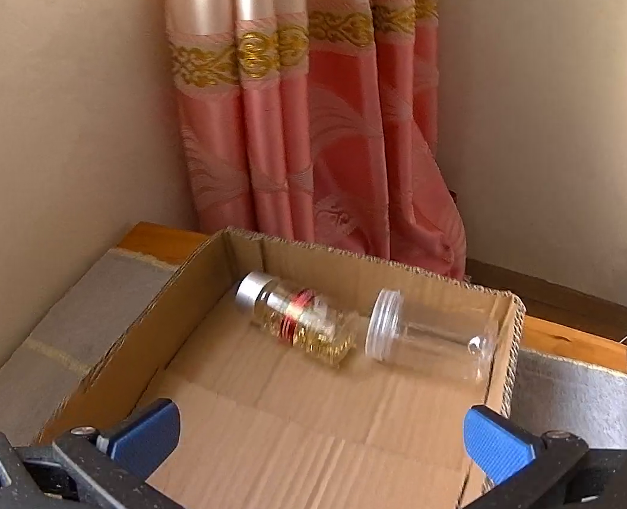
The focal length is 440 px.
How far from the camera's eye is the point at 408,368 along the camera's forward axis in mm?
325

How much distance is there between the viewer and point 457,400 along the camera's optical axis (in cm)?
29.8

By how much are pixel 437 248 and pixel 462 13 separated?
50.4 cm

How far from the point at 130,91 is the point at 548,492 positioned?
525mm

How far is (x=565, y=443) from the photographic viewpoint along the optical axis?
0.248 feet

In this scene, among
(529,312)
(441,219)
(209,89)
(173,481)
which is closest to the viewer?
(173,481)

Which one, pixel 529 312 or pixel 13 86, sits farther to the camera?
pixel 529 312

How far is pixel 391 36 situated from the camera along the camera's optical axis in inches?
23.61

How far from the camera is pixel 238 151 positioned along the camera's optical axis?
20.38 inches

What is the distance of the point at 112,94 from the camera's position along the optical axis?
1.426 ft

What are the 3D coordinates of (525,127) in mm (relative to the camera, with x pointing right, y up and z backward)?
(467, 295, -876)

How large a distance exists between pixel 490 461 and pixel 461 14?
36.37 inches

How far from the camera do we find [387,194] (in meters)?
0.73

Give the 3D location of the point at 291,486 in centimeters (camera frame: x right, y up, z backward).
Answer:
(-1.5, -14.7, -25.4)

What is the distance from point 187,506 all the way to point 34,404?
180mm

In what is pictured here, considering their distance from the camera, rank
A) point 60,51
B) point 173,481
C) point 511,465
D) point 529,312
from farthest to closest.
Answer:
1. point 529,312
2. point 60,51
3. point 173,481
4. point 511,465

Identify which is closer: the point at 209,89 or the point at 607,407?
the point at 607,407

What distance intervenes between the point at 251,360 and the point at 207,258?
0.300 feet

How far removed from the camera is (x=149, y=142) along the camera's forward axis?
51.2 centimetres

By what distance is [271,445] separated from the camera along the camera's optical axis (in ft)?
0.91

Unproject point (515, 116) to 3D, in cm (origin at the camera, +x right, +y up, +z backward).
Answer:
(43.9, 31.5, -87.2)

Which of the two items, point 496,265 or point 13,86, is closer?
point 13,86

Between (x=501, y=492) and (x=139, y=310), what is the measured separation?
0.39m
